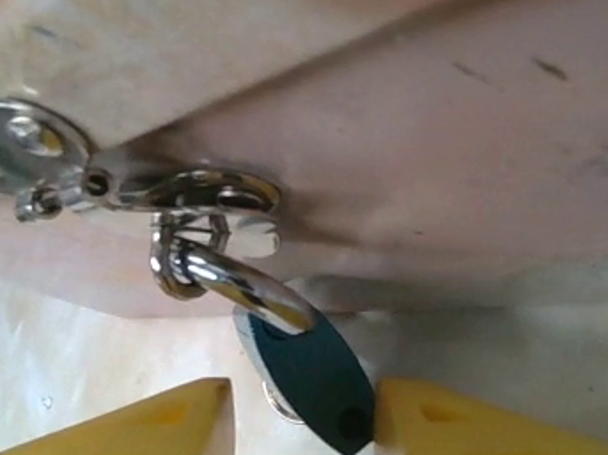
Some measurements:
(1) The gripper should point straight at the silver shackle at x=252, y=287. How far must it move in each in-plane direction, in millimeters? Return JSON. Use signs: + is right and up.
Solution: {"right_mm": -7, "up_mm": 21}
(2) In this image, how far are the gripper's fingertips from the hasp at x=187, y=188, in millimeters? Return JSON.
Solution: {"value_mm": 35}
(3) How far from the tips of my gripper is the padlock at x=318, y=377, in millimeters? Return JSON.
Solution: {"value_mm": 8}
